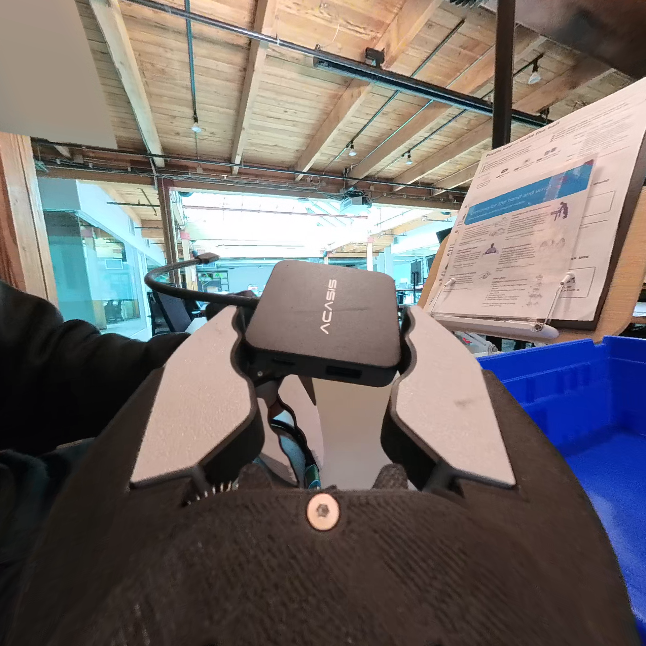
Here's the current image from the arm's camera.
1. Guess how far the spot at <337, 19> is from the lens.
2.56 m
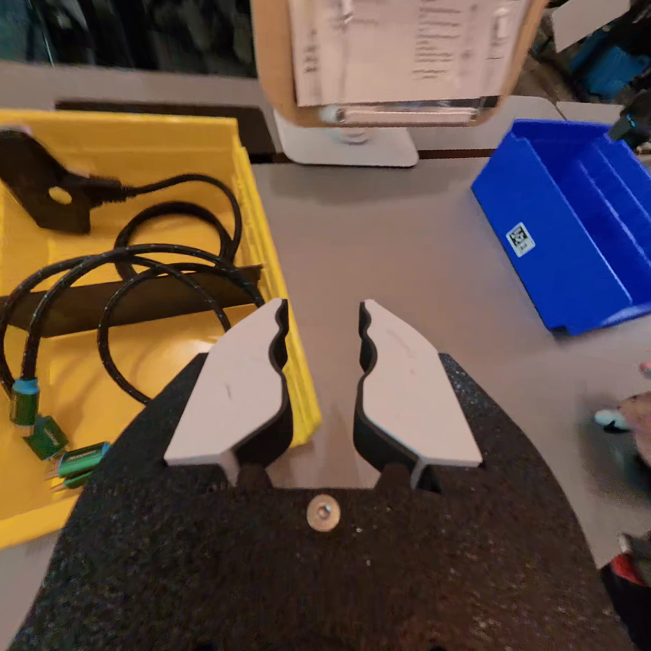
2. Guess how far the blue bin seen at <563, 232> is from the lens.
0.34 m
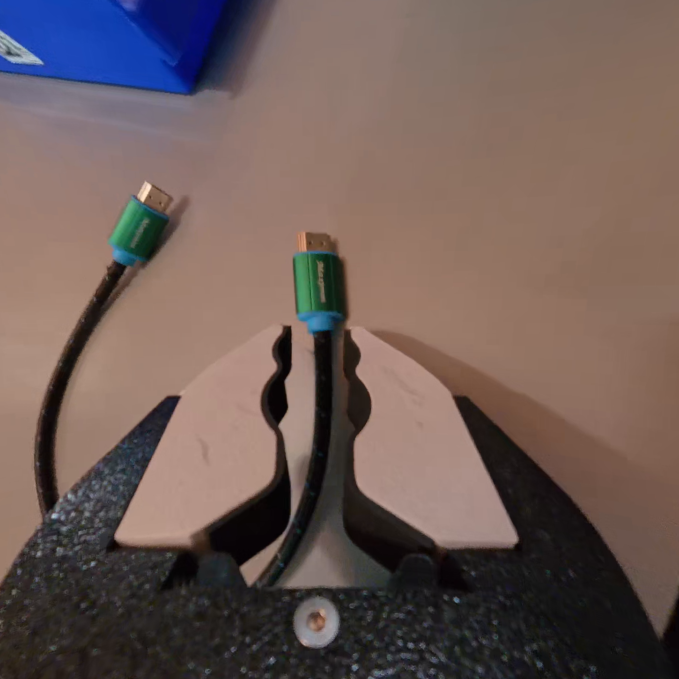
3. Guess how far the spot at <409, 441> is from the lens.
0.08 m
